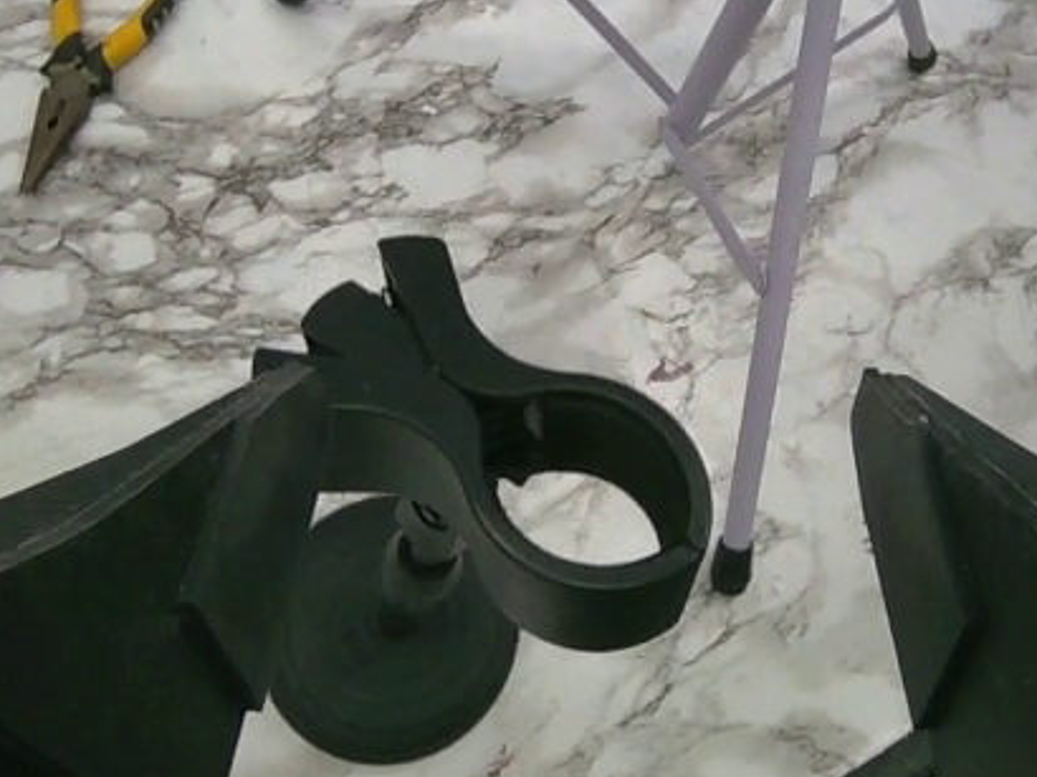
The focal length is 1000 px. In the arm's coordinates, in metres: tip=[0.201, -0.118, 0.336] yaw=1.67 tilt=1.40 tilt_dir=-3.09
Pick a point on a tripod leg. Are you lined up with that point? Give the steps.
Tripod leg: pixel (734, 555)
Going straight down, the gripper lands at: (407, 674)
Gap right in the picture ≈ 0.144 m
Gap up in the picture ≈ 0.056 m
Picture right, in the arm's axes = (cos(yaw), sin(yaw)) = (cos(1.67), sin(1.67)) = (-0.099, 0.995)
Picture up, in the arm's axes = (-sin(yaw), cos(yaw)) = (-0.995, -0.099)
Move = gap right × picture right + gap up × picture up = 0.144 × (-0.099, 0.995) + 0.056 × (-0.995, -0.099) = (-0.070, 0.138) m
Goal = tip + move = (0.201, -0.118) + (-0.070, 0.138) = (0.131, 0.020) m
Length of the move = √((-0.070)² + 0.138²) = 0.155 m
Lined up (within 0.02 m)? 0.155 ≥ 0.02, so no
